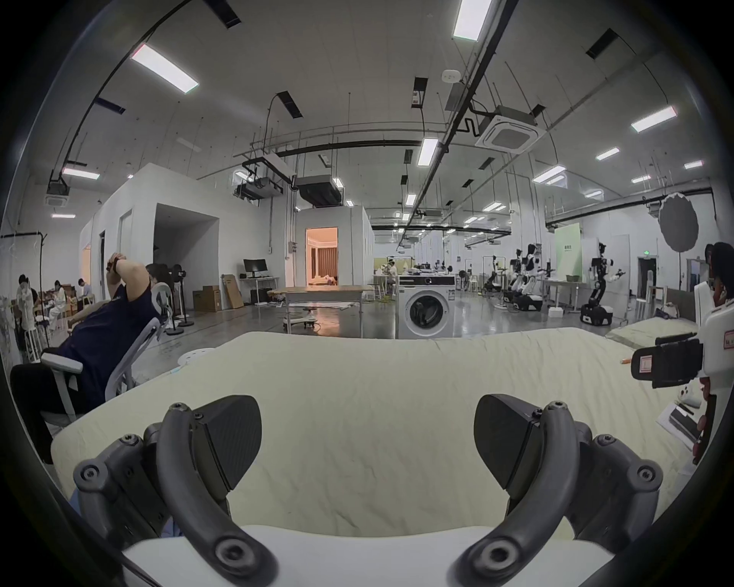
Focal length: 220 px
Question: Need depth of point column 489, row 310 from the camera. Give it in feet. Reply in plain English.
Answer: Point column 489, row 310 sits 15.1 ft from the camera.

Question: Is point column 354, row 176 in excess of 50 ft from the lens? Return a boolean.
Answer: False

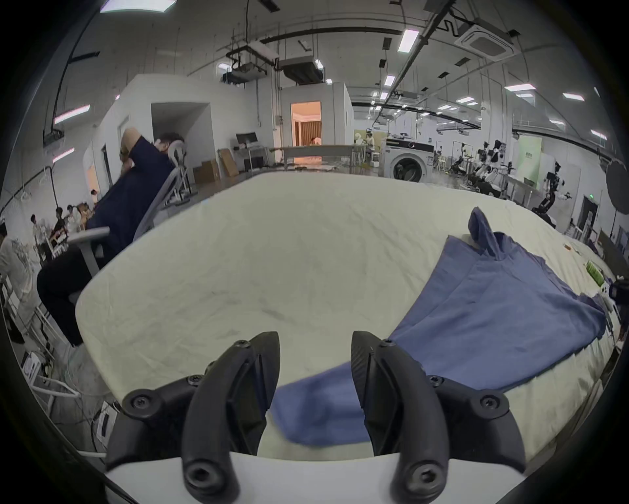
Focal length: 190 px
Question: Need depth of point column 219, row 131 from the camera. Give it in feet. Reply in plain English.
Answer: Point column 219, row 131 sits 13.5 ft from the camera.

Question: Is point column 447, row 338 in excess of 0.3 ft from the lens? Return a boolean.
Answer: True

